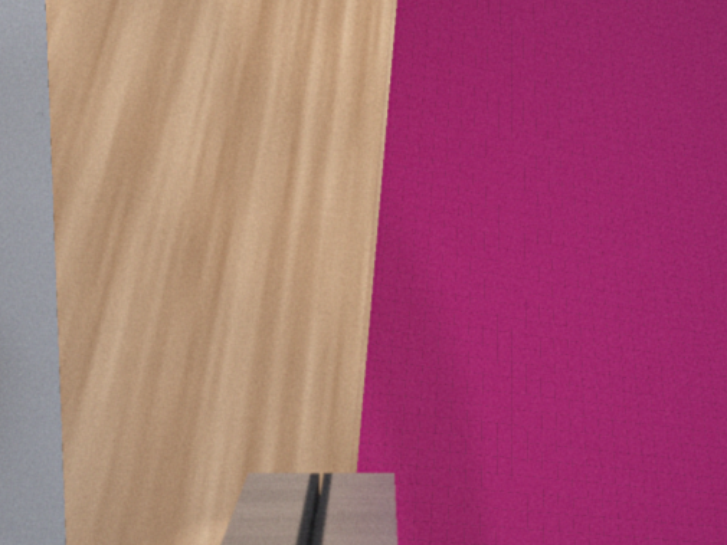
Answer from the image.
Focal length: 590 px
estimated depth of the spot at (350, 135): 173 mm.
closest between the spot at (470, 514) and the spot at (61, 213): The spot at (61, 213).
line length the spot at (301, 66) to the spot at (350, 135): 26 mm.
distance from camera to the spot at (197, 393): 139 mm.
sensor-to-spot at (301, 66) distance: 178 mm.
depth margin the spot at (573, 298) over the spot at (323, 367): 753 mm.
